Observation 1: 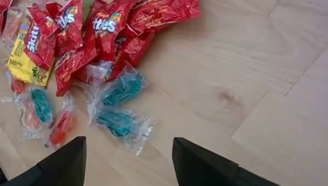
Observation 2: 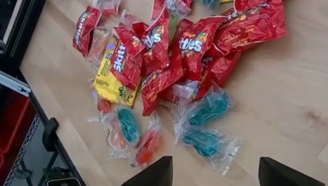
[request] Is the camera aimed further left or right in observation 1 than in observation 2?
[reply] Right.
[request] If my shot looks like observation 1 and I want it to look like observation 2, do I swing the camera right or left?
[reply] Left.
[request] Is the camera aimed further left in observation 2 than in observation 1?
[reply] Yes.
